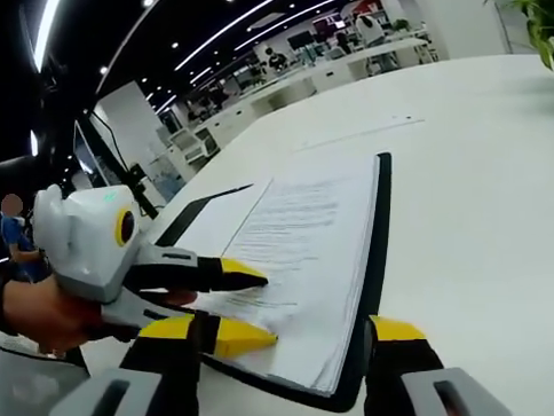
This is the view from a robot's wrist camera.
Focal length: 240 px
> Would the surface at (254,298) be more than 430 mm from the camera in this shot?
No.
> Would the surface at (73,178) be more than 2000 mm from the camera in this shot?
Yes.
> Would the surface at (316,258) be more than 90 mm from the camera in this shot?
Yes.
